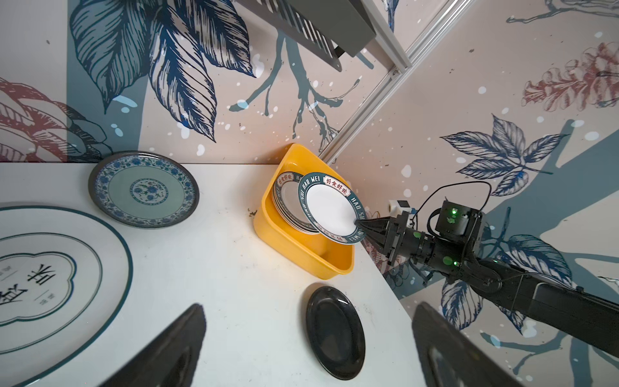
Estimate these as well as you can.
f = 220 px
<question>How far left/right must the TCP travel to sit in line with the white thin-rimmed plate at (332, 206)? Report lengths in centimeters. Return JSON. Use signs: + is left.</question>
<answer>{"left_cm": -6}</answer>
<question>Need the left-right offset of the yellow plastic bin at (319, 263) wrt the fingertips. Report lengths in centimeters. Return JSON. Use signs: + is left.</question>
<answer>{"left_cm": -3}</answer>
